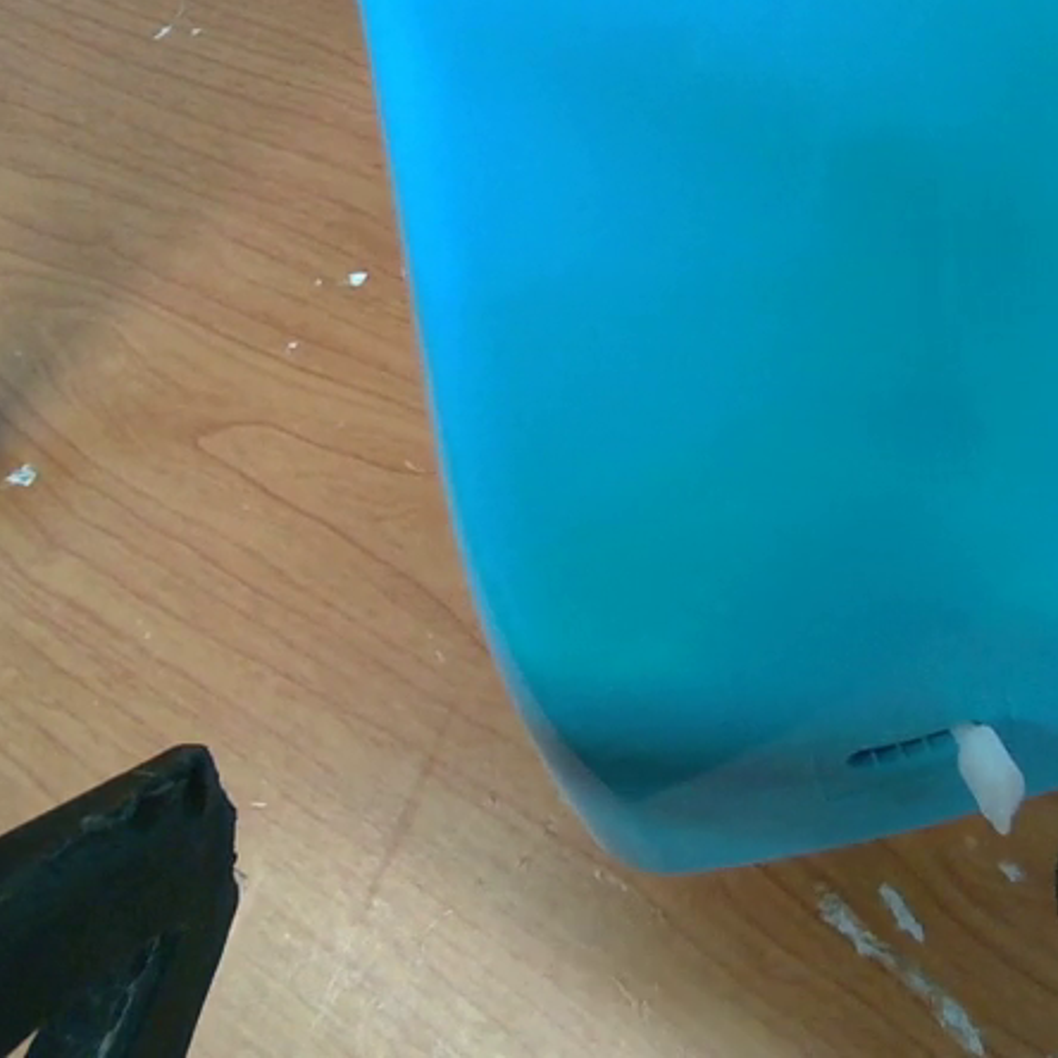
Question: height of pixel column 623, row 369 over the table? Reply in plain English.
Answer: Measured up from the table, pixel column 623, row 369 is at 10.4 centimeters.

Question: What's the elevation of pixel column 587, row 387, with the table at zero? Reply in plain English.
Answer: Pixel column 587, row 387 is 10.4 centimeters above the table.

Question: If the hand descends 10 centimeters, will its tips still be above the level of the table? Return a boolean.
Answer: False

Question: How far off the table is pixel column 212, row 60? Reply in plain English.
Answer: Pixel column 212, row 60 is 0.0 centimeters above the table.

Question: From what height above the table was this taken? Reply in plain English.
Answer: The camera is 17.7 centimeters above the table.

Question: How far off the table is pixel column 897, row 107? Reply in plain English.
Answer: Pixel column 897, row 107 is 11.4 centimeters above the table.

